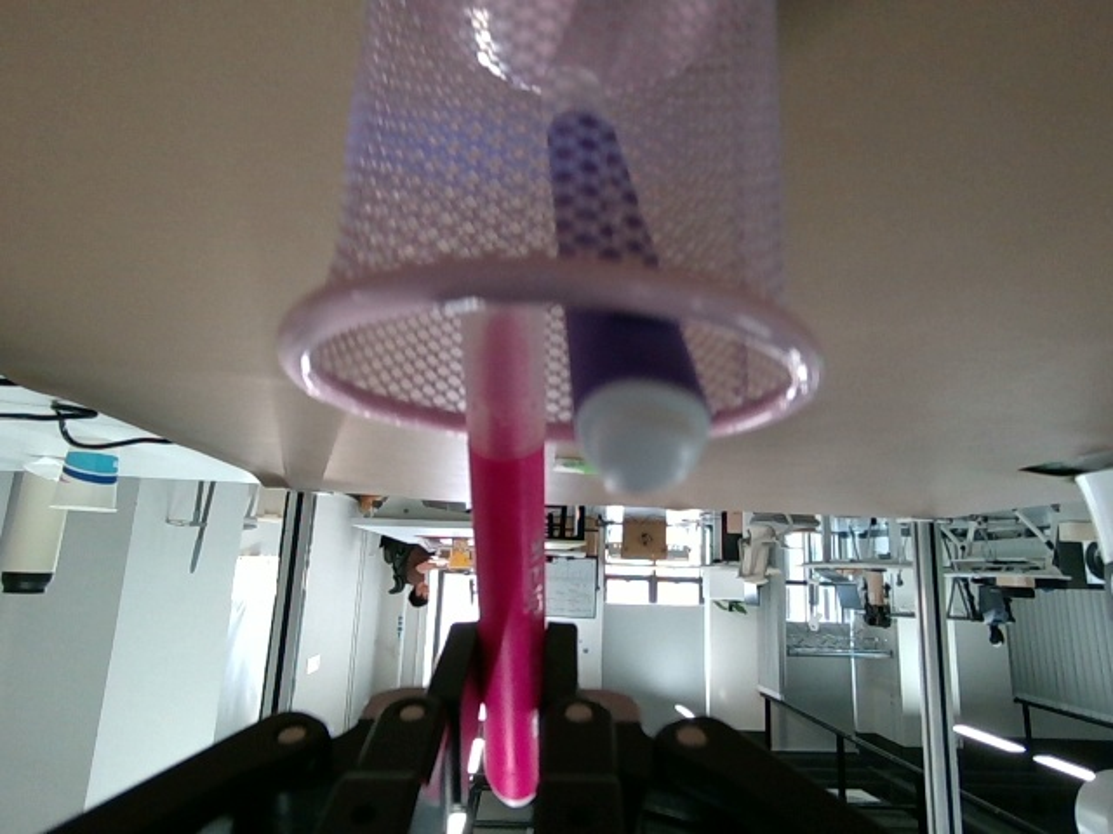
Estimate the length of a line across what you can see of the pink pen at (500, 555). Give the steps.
Physical size ≈ 1.3 cm
Endpoints: (477, 555), (543, 556)
Size in pixels = √((543 - 477)² + (556 - 555)²) = 66 px
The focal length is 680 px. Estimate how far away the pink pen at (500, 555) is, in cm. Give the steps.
Depth = focal length × physical size / size in pixels = 680 × 1.3 / 66 = 13.4 cm
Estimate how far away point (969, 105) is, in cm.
18.3
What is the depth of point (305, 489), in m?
1.181
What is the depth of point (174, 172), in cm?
23.3
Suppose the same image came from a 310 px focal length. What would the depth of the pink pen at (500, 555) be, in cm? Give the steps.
Depth = focal length × physical size / size in pixels = 310 × 1.3 / 66 = 6.1 cm
